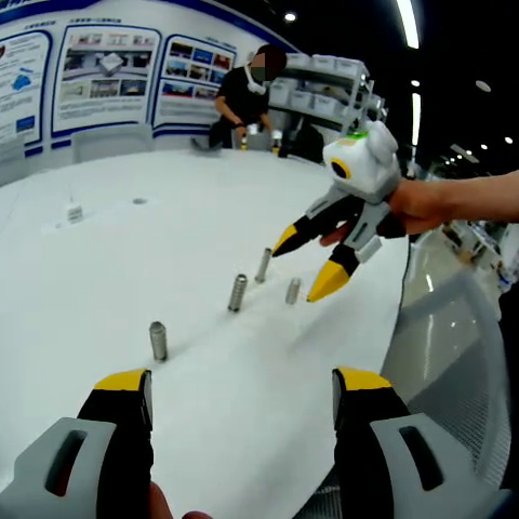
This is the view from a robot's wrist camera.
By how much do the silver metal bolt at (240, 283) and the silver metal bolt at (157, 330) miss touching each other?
roughly 104 mm
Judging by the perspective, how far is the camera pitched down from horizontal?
roughly 34 deg
